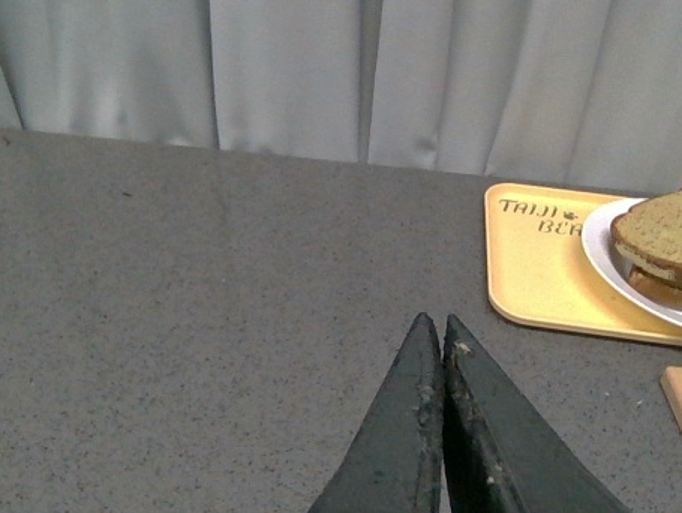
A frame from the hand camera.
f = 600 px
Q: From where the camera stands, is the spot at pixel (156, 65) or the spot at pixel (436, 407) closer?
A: the spot at pixel (436, 407)
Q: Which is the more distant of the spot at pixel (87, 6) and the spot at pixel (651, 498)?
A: the spot at pixel (87, 6)
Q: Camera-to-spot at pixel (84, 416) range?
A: approximately 42.2 centimetres
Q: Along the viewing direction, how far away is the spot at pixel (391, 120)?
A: approximately 68.5 centimetres
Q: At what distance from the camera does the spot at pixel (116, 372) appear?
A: approximately 45.5 centimetres
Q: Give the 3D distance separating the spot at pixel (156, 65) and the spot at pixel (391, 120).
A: approximately 27.8 centimetres
